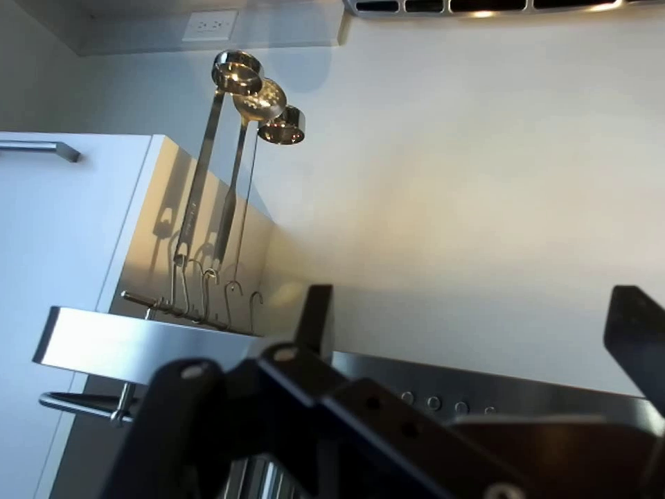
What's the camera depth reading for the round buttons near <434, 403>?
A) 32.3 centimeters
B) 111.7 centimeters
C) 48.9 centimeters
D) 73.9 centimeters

A

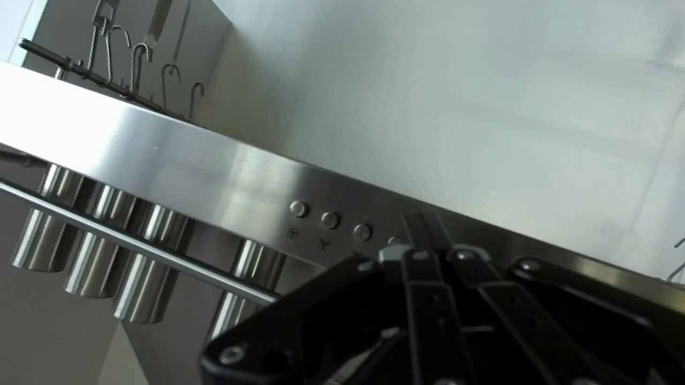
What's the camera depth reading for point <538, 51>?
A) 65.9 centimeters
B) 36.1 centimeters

A

